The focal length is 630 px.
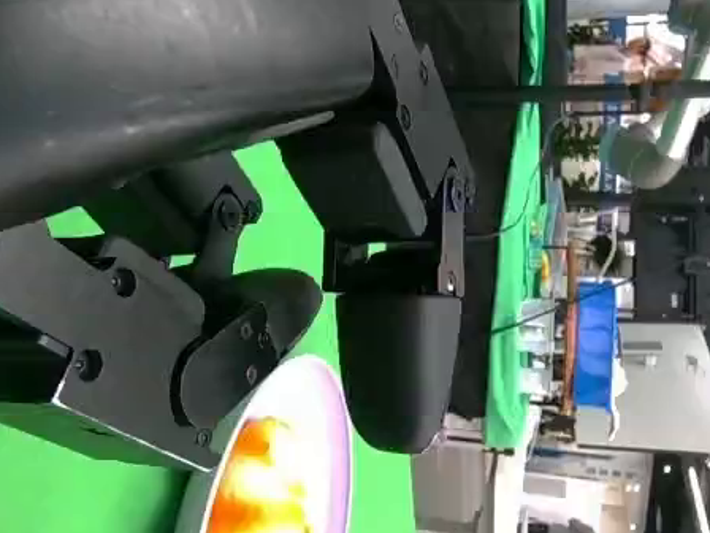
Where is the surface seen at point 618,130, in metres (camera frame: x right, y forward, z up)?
(0.724, 1.675, 0.374)

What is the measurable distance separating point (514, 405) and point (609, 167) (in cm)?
85.0

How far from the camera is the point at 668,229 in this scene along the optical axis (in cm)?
248.8

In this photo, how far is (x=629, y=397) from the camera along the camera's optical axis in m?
1.544

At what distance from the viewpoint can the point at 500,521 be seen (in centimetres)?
137.1

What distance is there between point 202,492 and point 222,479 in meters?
0.019

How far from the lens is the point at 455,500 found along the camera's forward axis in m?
1.417

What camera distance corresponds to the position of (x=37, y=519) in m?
0.209

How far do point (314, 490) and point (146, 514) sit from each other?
6.83 inches

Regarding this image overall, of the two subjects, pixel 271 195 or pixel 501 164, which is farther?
pixel 501 164

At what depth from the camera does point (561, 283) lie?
58.16 inches

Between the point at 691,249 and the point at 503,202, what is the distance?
70.12 inches

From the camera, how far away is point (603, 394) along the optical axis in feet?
3.920

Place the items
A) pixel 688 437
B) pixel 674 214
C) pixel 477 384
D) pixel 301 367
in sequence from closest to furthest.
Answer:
pixel 301 367
pixel 477 384
pixel 688 437
pixel 674 214

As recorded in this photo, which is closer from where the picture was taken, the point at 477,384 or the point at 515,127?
the point at 515,127

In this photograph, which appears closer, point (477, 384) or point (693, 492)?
point (477, 384)

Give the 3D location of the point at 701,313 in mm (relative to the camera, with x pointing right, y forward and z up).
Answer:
(1334, 2332, -181)

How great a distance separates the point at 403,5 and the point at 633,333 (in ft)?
4.224

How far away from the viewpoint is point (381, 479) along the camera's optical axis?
0.605 metres

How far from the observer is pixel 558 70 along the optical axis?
110.4 cm

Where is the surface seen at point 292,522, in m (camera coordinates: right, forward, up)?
(-0.030, 0.306, -0.126)

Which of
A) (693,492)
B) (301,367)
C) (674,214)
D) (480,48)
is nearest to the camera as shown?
(301,367)

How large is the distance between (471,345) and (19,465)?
97.6cm
